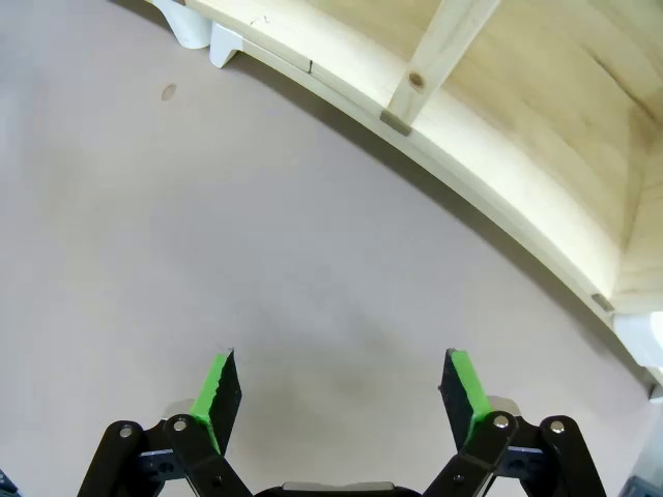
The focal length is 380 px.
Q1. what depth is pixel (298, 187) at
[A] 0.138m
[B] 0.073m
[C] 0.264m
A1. C

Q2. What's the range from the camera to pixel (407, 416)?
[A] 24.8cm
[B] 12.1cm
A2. A

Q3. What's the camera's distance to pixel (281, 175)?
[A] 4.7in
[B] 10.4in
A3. B

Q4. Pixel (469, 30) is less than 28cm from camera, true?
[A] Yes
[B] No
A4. A

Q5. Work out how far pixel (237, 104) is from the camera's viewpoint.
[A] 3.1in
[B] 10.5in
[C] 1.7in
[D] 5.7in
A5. B

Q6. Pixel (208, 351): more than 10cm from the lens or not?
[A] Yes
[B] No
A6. A

